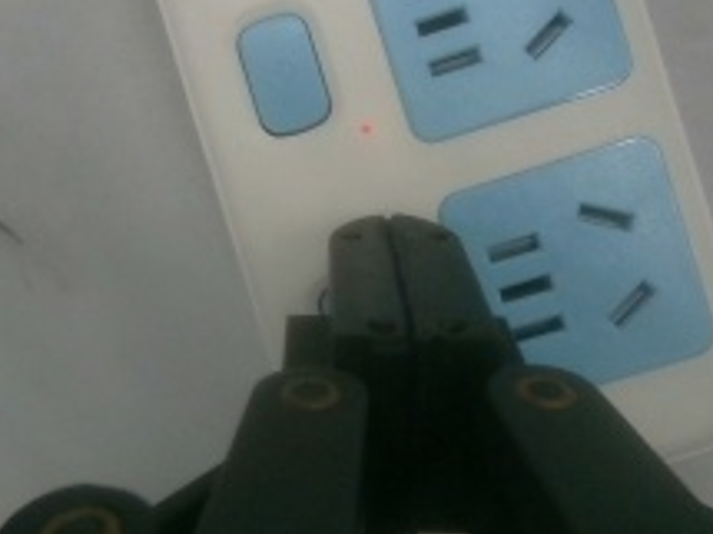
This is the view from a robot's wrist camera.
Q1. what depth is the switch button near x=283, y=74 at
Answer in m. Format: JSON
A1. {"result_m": 0.107}

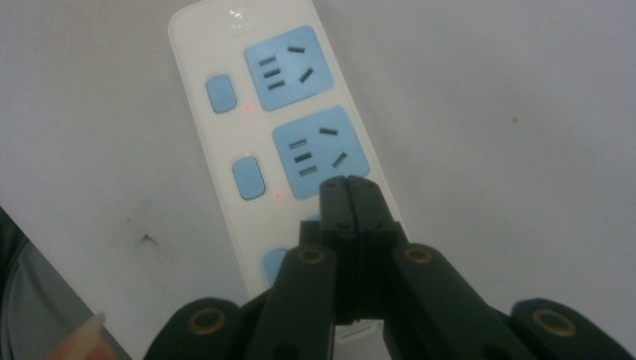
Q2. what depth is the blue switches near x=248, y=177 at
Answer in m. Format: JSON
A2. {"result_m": 0.139}

